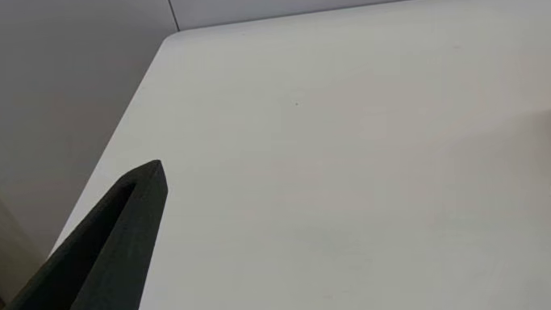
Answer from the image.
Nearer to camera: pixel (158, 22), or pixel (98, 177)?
The closer one is pixel (98, 177).

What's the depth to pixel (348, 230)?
Close to 15.3 inches.

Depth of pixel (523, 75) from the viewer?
About 20.6 inches.

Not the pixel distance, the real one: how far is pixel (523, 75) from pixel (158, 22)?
It comes to 19.4 inches.

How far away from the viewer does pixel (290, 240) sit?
Estimated at 15.4 inches.

